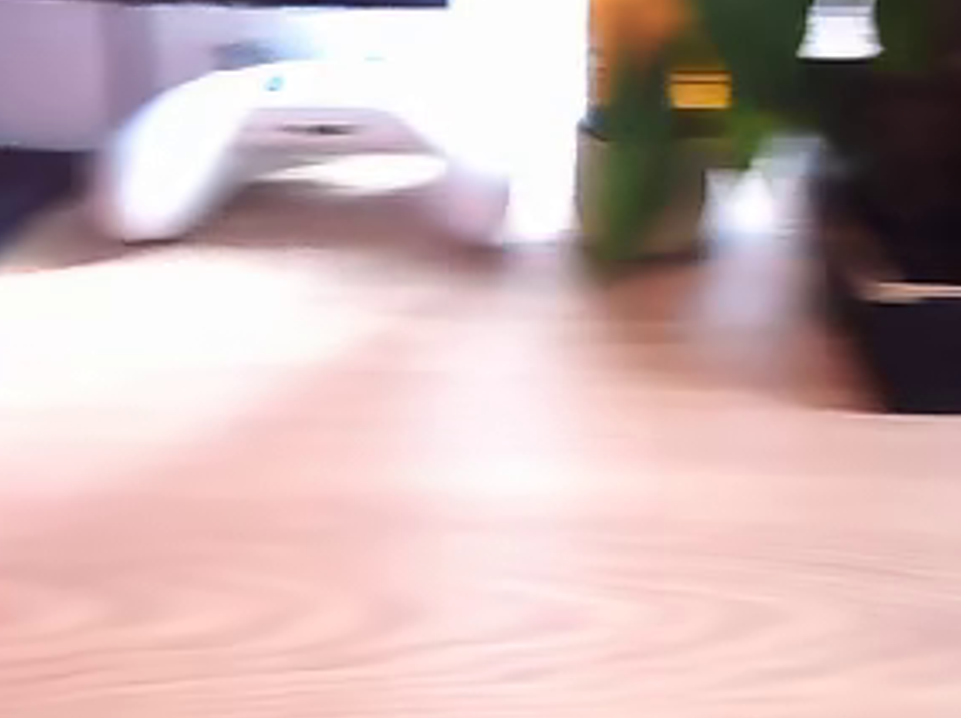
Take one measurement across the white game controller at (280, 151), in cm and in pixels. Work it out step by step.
True size ≈ 14.5 cm
Opposite edges: (106, 150), (494, 154)
Apparent size = sqrt((494 - 106)^2 + (154 - 150)^2) = 388 px
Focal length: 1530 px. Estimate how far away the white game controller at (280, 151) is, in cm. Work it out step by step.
Distance from the camera = focal length * true size / apparent size = 1530 * 14.5 / 388 = 57.2 cm
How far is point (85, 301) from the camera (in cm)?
52.9
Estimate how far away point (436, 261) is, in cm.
55.5
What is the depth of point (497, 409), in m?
0.461
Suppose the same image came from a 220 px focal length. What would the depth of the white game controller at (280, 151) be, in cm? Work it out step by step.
Distance from the camera = focal length * true size / apparent size = 220 * 14.5 / 388 = 8.2 cm
